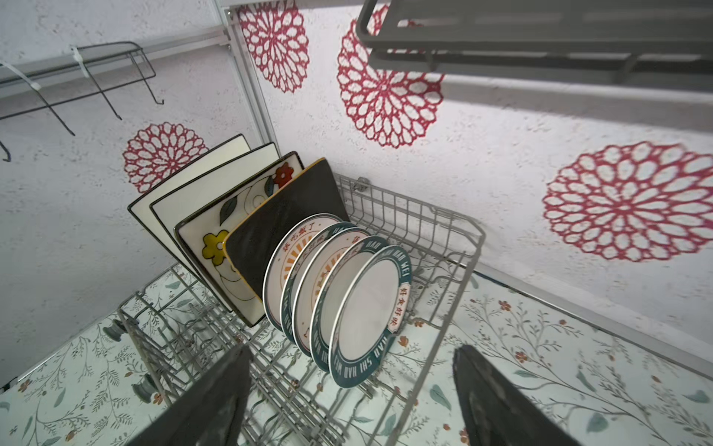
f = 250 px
the point at (x=202, y=155) depth (from camera):
17 inches
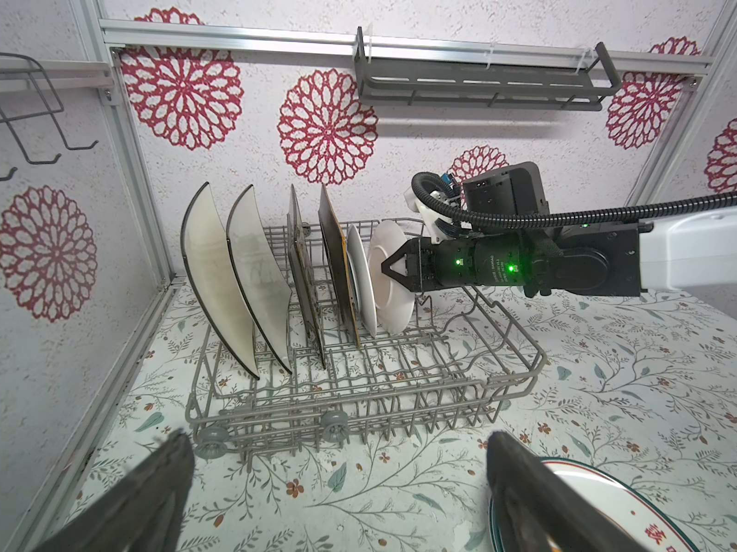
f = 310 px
the point at (x=214, y=274) depth (from camera):
16 inches
